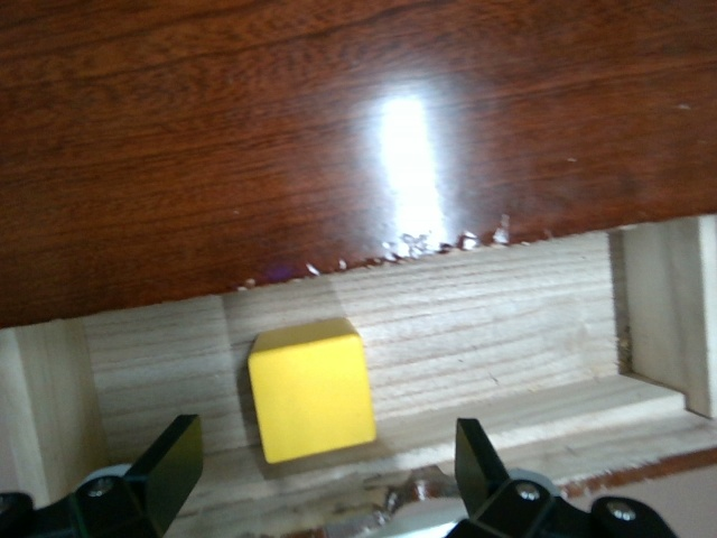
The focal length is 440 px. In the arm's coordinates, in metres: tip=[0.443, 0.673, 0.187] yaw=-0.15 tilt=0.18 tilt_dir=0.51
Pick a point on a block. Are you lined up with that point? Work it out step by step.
Block: at (307, 369)
Where the gripper would land: (328, 409)
Gap right in the image ≈ -0.008 m
Gap up in the image ≈ 0.018 m
Image right, in the arm's axes = (cos(yaw), sin(yaw)) = (cos(-0.15), sin(-0.15)) = (0.989, -0.149)
Image up, in the arm's axes = (-sin(yaw), cos(yaw)) = (0.149, 0.989)
Move = gap right × image right + gap up × image up = -0.008 × (0.989, -0.149) + 0.018 × (0.149, 0.989) = (-0.005, 0.019) m
Target = tip + move = (0.443, 0.673) + (-0.005, 0.019) = (0.438, 0.692) m
Distance to move = √((-0.005)² + 0.019²) = 0.01965 m
Lined up (within 0.02 m)? 0.01965 < 0.02, so yes
